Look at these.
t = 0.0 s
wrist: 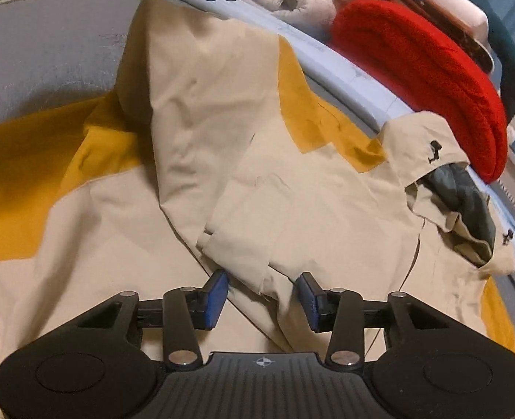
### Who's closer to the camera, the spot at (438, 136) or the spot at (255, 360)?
the spot at (255, 360)

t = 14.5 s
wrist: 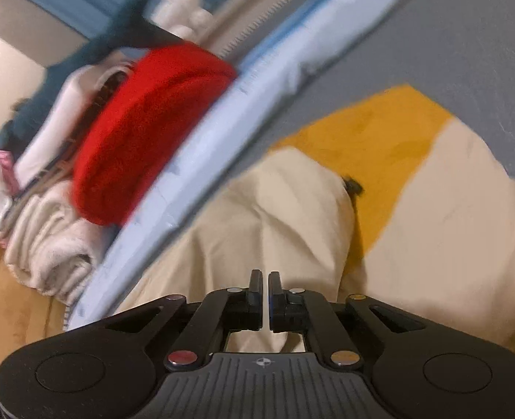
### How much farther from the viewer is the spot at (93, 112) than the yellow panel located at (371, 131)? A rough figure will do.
356 millimeters

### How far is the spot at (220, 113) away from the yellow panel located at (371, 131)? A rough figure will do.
373 millimeters

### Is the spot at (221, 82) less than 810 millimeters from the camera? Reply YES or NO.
YES

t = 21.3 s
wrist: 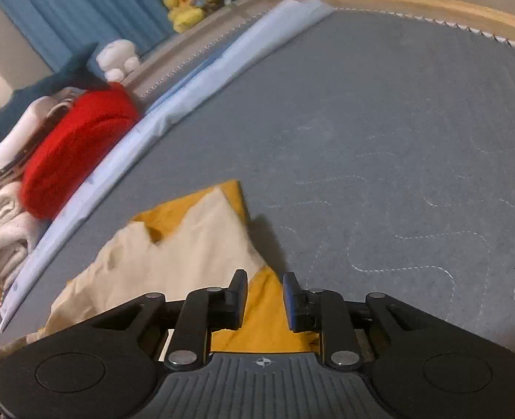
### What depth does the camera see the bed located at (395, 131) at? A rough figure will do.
317 millimeters

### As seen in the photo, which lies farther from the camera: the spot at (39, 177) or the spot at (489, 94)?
the spot at (39, 177)

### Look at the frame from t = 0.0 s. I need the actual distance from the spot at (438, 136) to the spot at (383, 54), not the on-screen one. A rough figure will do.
325 millimeters

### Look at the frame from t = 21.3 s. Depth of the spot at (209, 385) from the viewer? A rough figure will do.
48 millimeters

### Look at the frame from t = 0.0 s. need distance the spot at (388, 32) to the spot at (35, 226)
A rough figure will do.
717 millimeters

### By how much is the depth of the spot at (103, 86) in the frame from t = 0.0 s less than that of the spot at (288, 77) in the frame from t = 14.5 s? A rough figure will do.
192 millimeters

